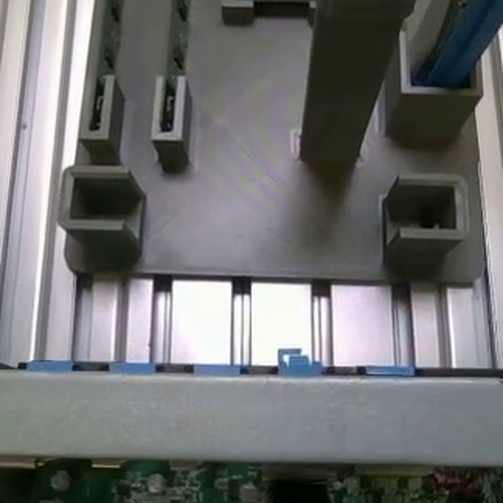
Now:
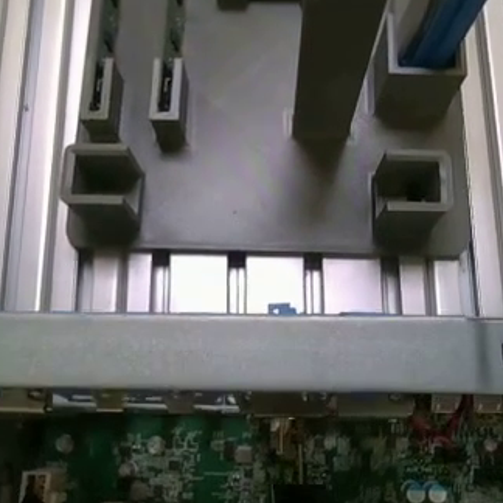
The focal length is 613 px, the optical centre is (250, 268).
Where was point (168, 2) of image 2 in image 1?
[171, 17]
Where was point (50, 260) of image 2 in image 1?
[47, 284]
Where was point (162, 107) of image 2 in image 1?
[164, 127]
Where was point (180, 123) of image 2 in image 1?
[183, 143]
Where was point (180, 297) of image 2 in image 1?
[183, 324]
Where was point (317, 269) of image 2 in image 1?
[325, 295]
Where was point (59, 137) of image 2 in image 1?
[58, 154]
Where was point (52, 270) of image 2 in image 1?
[49, 296]
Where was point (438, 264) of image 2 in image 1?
[451, 291]
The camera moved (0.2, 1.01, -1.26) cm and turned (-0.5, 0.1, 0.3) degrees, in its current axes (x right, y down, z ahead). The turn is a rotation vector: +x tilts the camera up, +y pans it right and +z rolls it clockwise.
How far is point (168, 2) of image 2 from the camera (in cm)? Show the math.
In image 1: (171, 17)
Lens distortion: small
Corrected for the turn = (171, 17) rotated by (0.5, -0.1, -0.3) degrees = (168, 11)
Disparity in y = 11 - 2 = 9 px, too small to triangulate
Estimated depth ≈ 32.4 cm
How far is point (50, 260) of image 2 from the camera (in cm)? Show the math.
In image 1: (47, 284)
Lens distortion: small
Corrected for the turn = (47, 284) rotated by (0.5, -0.1, -0.3) degrees = (46, 280)
Disparity in y = 280 - 260 = 20 px
Pixels from centre = 280 - 268 = 12 px
Depth = (focal length × move down - pixels from centre × move ahead) / disparity = (613 × 1.01 - 12 × (-1.26)) / 20 = (619.13 - (-15.12)) / 20 = 634.25 / 20 = 31.7 cm
